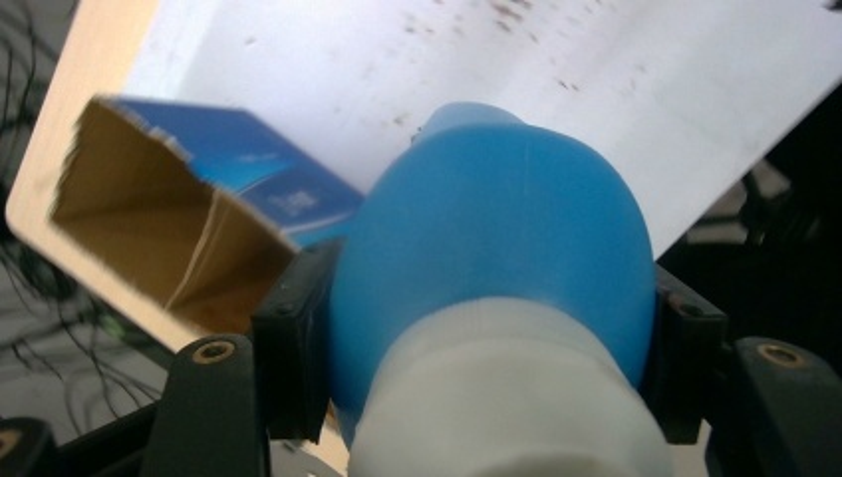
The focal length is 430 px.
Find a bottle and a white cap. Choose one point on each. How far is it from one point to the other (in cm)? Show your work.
Bottle: pixel (493, 295), depth: about 6.9 cm
White cap: pixel (503, 398), depth: about 4.9 cm
Offset in the image plane: about 1.0 cm
Depth offset = 6.9 - 4.9 = 2.0 cm
Straight-line distance = sqrt(offset in the image plane^2 + depth offset^2) = sqrt(1.0^2 + 2.0^2) = 2.2 cm
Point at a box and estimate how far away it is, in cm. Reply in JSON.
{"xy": [193, 199], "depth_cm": 41.1}
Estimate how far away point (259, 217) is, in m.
0.26
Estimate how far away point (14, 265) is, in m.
1.37
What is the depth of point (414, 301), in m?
0.07
